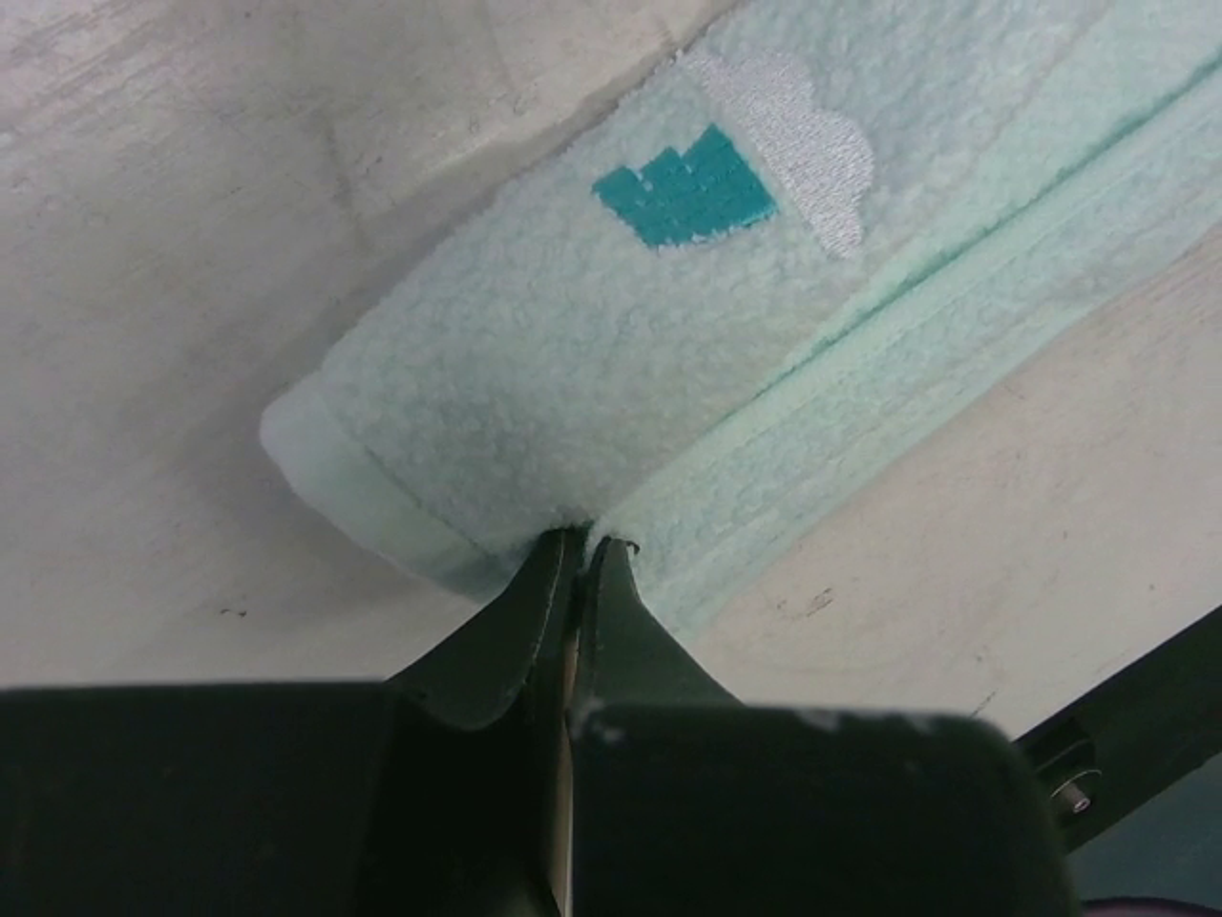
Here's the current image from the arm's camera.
required jaw opening for the embroidered motif seen at 736,163	16 mm.
the embroidered motif seen at 736,163 range from camera	122 mm.
the embroidered motif seen at 736,163 major axis length	23 mm.
